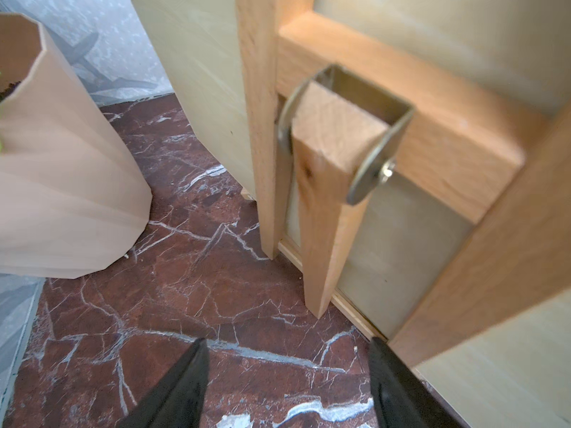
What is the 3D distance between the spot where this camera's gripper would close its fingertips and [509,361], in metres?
0.089

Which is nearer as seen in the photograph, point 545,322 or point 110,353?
point 545,322

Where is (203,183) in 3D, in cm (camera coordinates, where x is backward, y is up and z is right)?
(-34.1, 4.0, -11.6)

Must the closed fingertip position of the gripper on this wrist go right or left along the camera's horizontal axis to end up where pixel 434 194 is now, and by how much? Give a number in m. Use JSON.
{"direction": "right", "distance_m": 0.039}

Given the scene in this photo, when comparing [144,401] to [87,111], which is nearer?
[144,401]

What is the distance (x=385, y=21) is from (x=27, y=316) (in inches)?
16.58

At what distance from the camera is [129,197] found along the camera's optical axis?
27.6 centimetres

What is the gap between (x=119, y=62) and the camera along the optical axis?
1.369 ft

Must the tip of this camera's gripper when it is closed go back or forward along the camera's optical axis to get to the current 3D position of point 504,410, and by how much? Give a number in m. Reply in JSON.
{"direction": "forward", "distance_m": 0.024}

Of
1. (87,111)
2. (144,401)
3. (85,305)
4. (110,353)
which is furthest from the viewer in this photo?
(85,305)

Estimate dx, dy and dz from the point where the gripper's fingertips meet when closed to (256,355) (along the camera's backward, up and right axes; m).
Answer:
(-0.144, -0.082, -0.030)

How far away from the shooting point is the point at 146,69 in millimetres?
433

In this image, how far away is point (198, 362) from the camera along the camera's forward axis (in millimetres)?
83

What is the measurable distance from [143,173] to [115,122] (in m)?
0.134

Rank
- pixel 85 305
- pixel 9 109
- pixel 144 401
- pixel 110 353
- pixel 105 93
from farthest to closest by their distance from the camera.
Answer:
pixel 105 93
pixel 85 305
pixel 110 353
pixel 9 109
pixel 144 401

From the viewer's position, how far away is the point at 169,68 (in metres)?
0.210

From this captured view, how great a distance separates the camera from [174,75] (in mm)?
209

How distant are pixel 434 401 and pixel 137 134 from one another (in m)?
0.470

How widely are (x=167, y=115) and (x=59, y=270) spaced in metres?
0.268

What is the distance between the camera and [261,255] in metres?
0.285

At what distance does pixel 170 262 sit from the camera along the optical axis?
0.958 ft

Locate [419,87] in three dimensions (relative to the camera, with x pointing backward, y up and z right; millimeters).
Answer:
(-57, 28, 32)

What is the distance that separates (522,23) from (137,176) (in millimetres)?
334

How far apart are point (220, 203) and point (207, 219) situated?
0.027m

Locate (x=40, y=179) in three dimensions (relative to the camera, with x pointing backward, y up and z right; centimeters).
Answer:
(-18.0, 2.4, -18.1)

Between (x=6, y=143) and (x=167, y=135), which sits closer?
(x=6, y=143)

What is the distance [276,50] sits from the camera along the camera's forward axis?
3.01 inches
